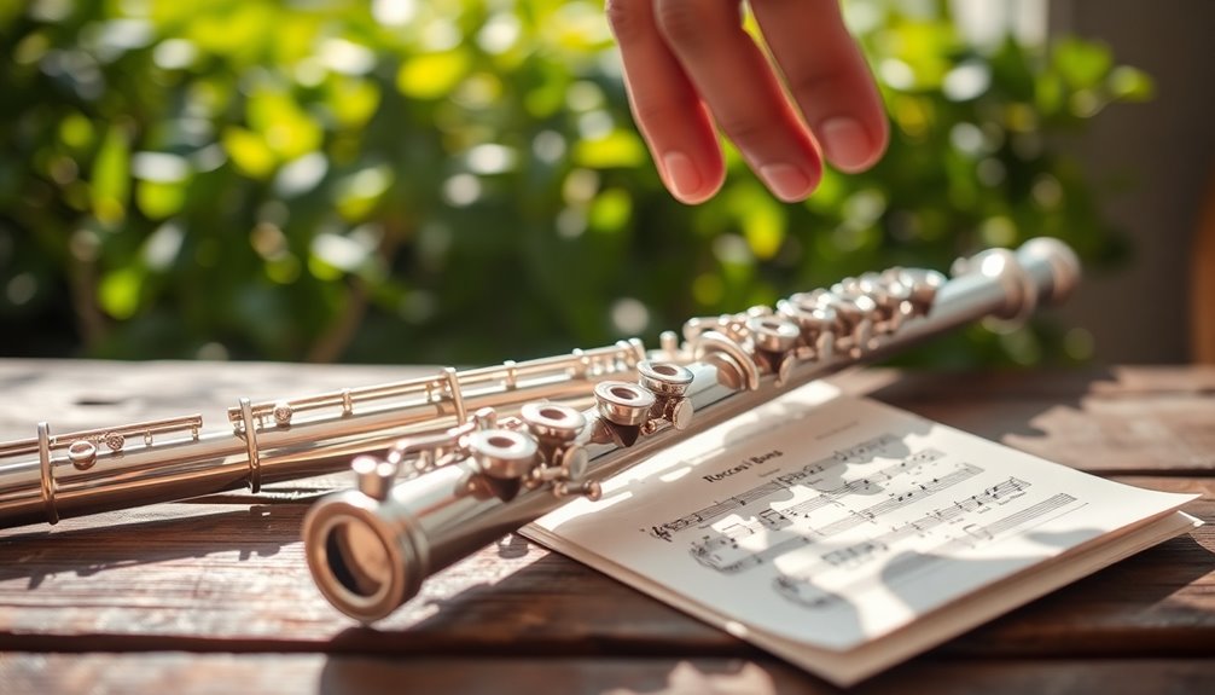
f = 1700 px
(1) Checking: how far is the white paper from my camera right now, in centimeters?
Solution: 59.3
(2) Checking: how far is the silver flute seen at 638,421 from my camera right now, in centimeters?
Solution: 59.1
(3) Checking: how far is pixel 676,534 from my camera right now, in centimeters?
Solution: 58.7
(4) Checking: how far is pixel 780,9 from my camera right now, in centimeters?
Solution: 58.8
